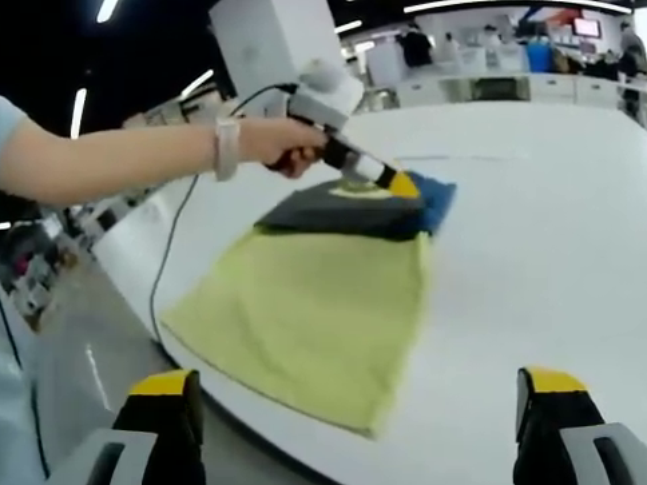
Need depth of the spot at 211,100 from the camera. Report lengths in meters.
5.559

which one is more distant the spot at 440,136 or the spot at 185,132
spot at 440,136

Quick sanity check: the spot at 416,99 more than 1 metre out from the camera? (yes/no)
yes

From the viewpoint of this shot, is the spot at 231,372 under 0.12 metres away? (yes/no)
no

